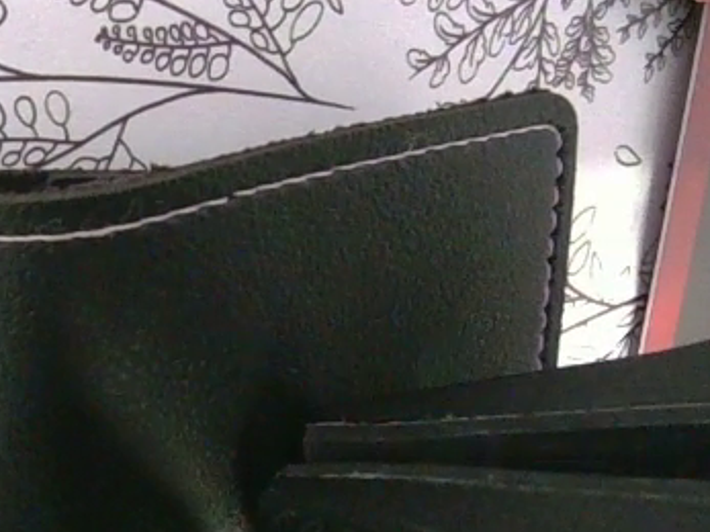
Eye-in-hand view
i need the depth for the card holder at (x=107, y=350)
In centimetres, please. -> 7.7
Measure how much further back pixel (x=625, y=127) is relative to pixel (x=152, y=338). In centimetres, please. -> 5.3
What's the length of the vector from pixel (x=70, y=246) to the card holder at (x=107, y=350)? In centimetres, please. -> 1.0
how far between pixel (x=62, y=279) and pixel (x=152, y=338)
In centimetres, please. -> 1.1
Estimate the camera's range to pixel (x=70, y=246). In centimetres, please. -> 7.2
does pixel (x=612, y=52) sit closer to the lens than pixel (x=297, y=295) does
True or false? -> False
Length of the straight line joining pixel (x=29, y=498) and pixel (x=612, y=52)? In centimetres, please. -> 9.3
